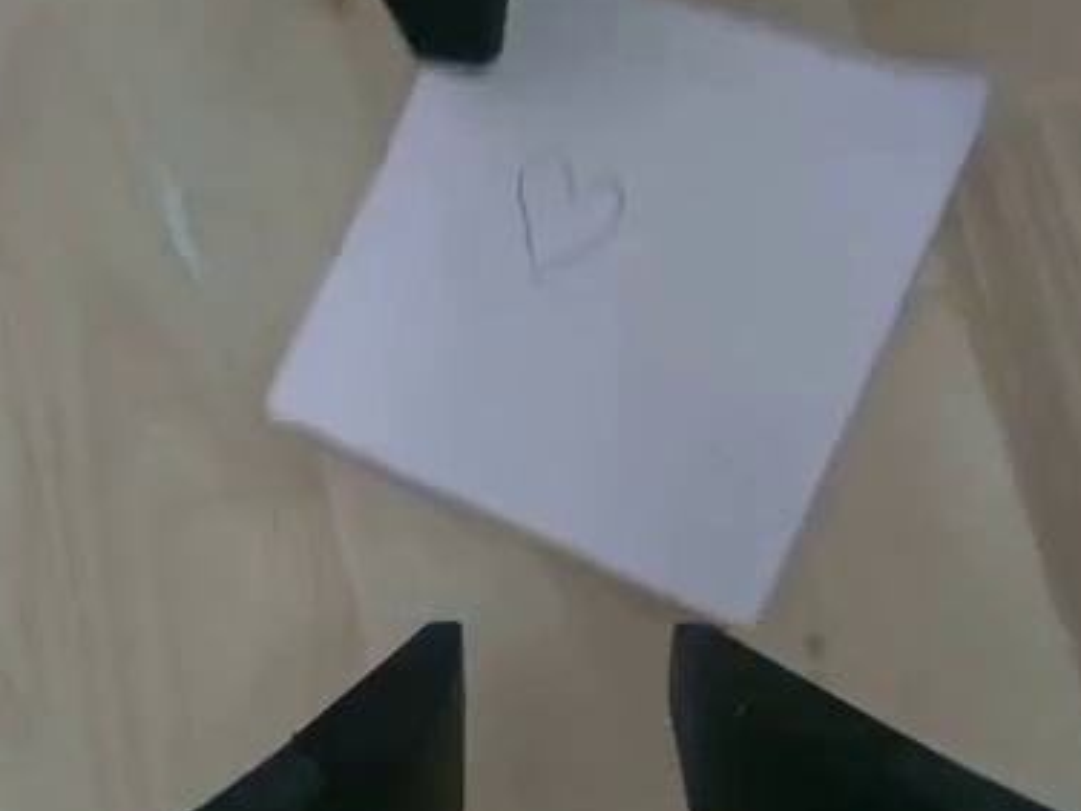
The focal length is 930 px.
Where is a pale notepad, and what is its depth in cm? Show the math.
Position in the image: (605, 312)
Opposite edges: (393, 144), (872, 360)
Span in the image = √((872 - 393)² + (360 - 144)²) = 525 px
Actual span ≈ 7.7 cm
Depth = focal length · actual span / span in the image = 930 · 7.7 / 525 = 13.6 cm
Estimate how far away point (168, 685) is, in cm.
13.9
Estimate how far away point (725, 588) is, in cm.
12.8
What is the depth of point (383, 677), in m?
0.090
